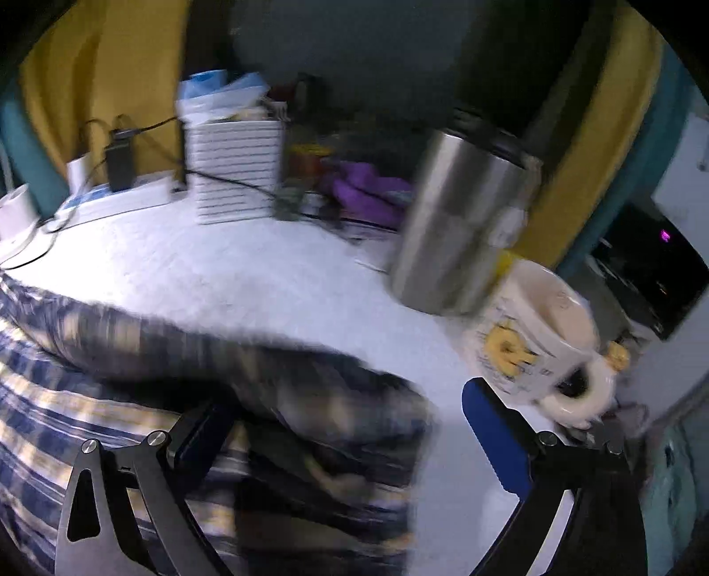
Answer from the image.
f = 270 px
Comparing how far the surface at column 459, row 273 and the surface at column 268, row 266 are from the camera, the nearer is the surface at column 459, row 273.
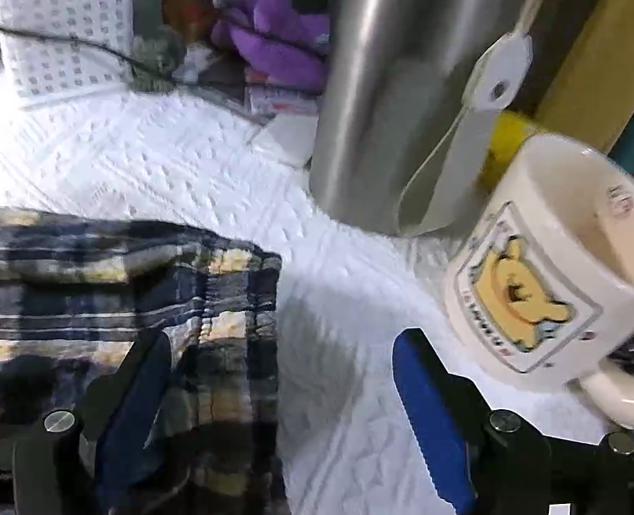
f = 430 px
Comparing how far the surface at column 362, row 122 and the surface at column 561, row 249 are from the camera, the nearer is the surface at column 561, row 249.
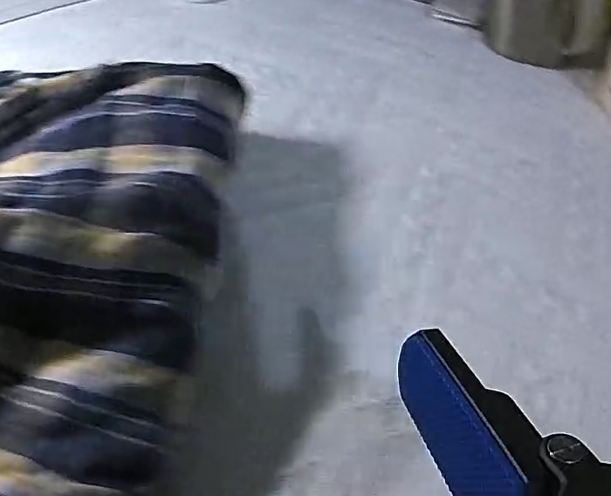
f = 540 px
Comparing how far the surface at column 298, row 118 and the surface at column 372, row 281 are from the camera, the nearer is the surface at column 372, row 281.
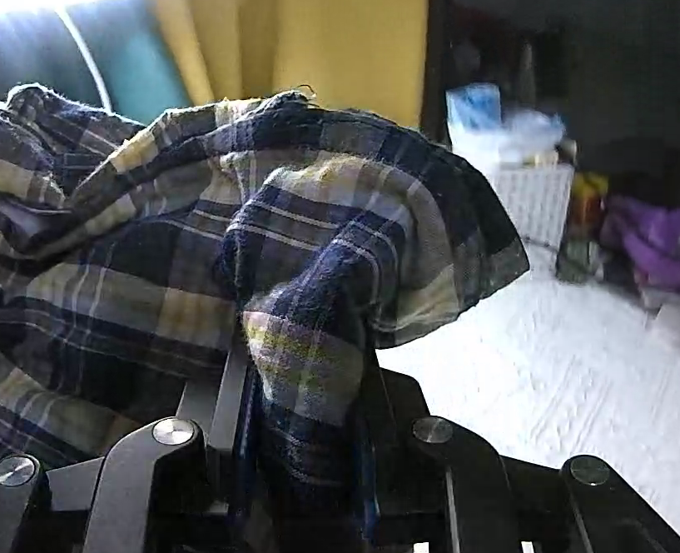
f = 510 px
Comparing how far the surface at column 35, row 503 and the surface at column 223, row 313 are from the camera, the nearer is the surface at column 35, row 503.
